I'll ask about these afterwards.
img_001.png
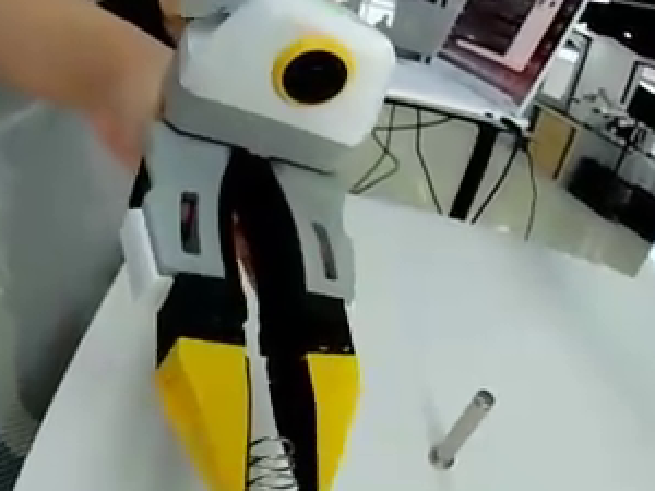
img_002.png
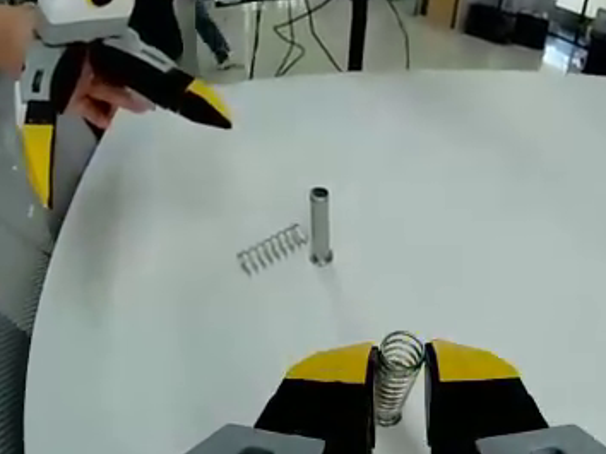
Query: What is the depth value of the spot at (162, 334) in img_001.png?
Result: 0.126 meters.
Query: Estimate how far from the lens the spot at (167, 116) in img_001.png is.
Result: 0.161 meters.
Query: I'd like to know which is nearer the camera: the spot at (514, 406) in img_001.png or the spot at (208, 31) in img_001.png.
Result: The spot at (208, 31) in img_001.png.
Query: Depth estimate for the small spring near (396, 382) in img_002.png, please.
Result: 0.122 meters.
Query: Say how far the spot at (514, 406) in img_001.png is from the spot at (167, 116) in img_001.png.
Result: 0.297 meters.
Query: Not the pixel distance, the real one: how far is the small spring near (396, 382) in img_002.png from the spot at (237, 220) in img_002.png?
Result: 0.198 meters.
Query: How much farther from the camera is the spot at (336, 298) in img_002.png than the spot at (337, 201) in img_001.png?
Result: 0.038 meters.
